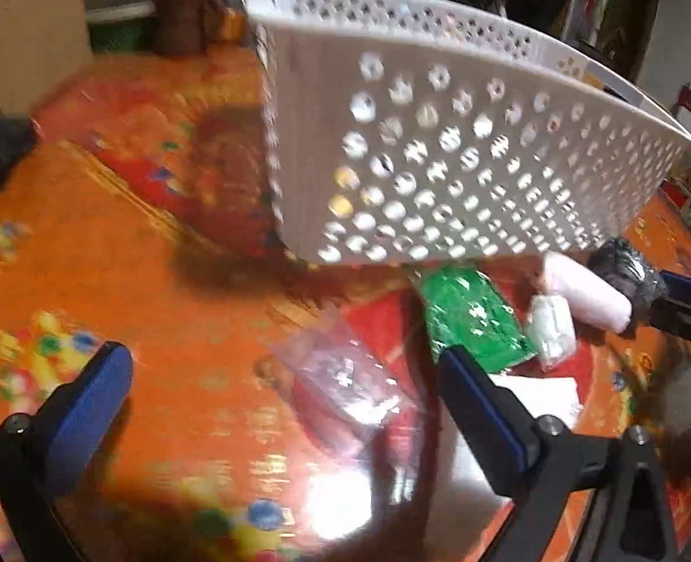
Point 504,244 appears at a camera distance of 0.193m.
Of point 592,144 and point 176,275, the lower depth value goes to point 592,144.
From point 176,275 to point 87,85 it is 0.352m.
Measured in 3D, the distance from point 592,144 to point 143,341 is 0.229m.
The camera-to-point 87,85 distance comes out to 0.315m.
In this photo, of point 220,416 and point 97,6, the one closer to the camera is point 220,416.
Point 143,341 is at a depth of 0.147m.
